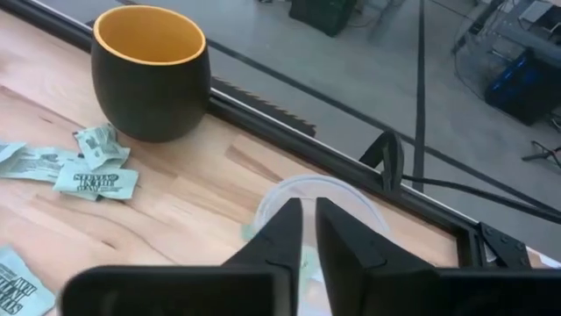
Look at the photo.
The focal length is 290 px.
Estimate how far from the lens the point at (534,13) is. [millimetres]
Approx. 2287 mm
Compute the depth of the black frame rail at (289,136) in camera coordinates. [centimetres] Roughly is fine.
Approx. 35 cm
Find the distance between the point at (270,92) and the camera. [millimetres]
Approx. 1731 mm
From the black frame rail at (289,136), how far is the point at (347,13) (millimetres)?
Approx. 2456 mm
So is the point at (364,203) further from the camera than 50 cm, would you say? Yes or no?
No
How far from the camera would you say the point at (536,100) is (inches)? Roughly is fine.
Approx. 94 in
